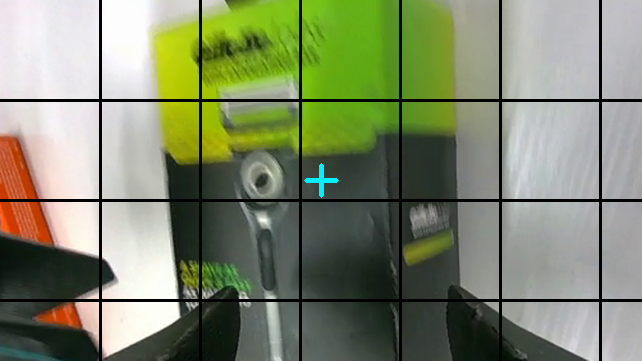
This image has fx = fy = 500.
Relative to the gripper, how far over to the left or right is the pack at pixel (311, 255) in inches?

0.4 inches left.

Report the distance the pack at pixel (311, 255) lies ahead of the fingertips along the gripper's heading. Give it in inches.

0.7 inches.

